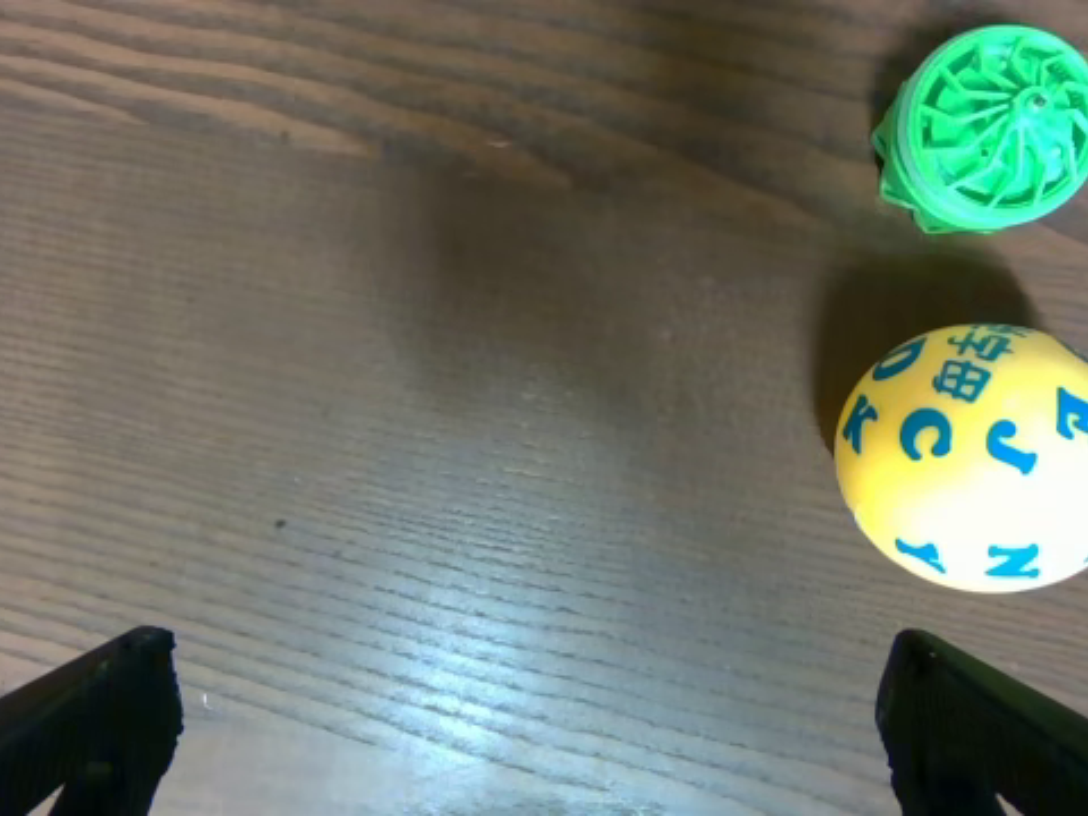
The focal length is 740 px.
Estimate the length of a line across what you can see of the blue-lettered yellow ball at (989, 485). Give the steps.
True size ≈ 6.2 cm
Endpoints: (989, 325), (989, 590)
Size in pixels = 590 - 325 = 265 px
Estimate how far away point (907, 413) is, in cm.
16.9
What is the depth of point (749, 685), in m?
0.224
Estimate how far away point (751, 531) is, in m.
0.222
